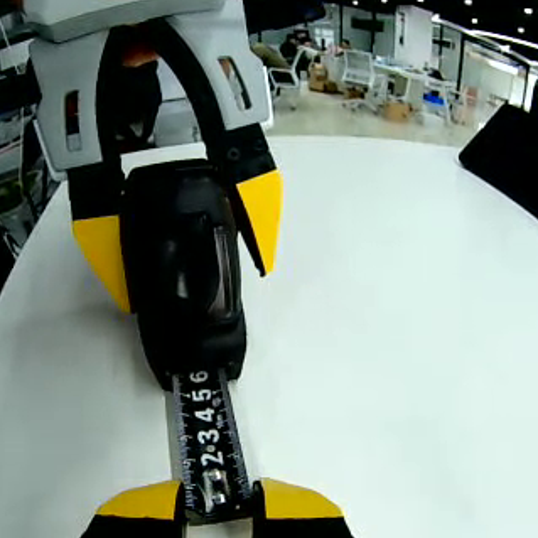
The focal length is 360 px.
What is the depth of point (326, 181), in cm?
33.5
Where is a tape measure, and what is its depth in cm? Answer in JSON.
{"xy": [218, 491], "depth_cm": 11.1}
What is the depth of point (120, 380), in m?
0.17
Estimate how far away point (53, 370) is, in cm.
17.2
